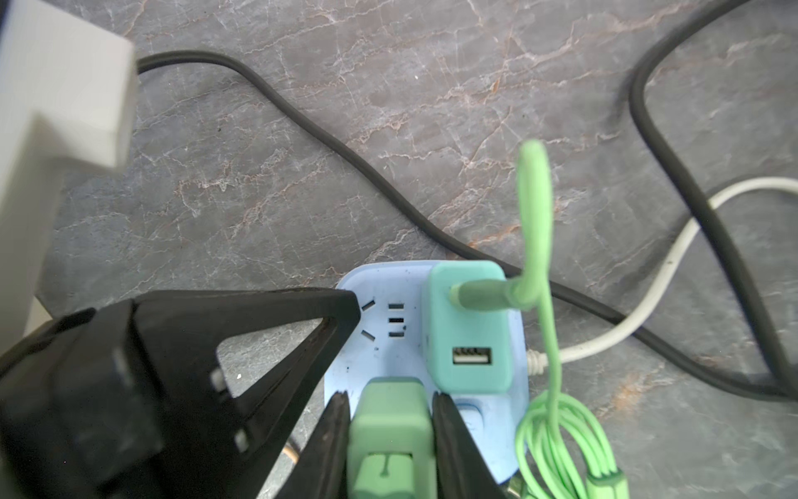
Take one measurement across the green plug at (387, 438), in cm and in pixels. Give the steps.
Actual span ≈ 2.3 cm
Opposite edges: (348, 438), (433, 438)
Apparent span = 433 - 348 = 85 px
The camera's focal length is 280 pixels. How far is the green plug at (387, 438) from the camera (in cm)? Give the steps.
Depth = focal length · actual span / apparent span = 280 · 2.3 / 85 = 7.6 cm
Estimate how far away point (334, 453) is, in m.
0.069
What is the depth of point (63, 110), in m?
0.064
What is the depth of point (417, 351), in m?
0.136
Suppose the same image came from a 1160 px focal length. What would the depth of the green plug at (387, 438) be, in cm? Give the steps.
Depth = focal length · actual span / apparent span = 1160 · 2.3 / 85 = 31.4 cm
